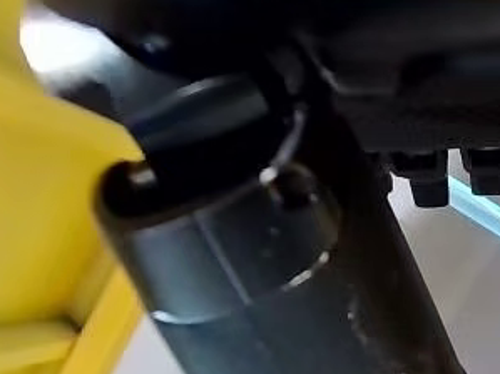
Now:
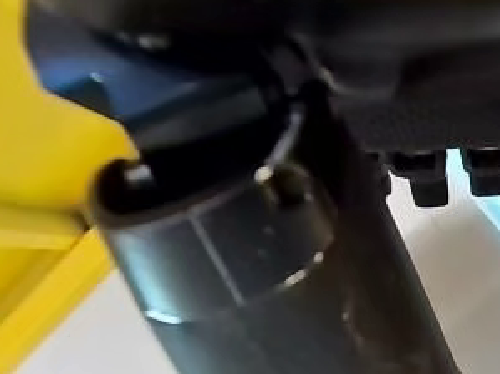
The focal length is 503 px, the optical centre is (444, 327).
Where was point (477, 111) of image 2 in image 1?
on the gripper
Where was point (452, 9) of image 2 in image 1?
on the gripper
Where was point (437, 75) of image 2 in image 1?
on the gripper
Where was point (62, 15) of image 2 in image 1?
on the gripper
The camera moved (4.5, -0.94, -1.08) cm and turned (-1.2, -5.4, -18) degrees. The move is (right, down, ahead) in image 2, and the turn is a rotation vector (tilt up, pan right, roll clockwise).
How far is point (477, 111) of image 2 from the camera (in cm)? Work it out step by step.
In image 1: it moves with the camera, so can't triangulate
Depth by eye: about 6.3 cm
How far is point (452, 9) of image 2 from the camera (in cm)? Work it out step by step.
In image 1: it moves with the camera, so can't triangulate
Depth by eye: about 4.8 cm
